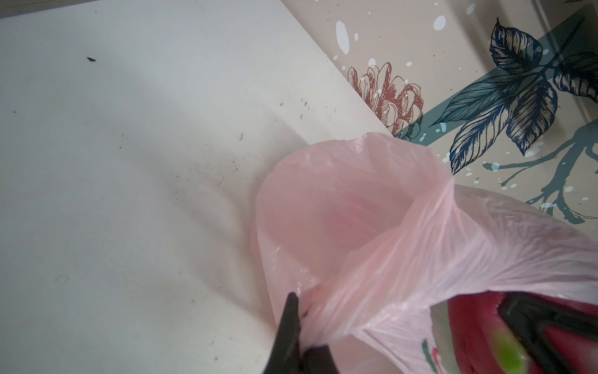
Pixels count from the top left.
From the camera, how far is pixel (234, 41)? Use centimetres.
32.4 centimetres.
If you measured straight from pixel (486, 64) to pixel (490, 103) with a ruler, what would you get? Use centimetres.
9.2 centimetres.
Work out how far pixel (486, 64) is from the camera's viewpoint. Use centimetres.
45.8 centimetres.
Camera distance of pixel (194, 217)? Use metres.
0.194 metres.
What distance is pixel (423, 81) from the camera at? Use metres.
0.512 metres.
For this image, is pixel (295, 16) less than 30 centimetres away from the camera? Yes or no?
No.
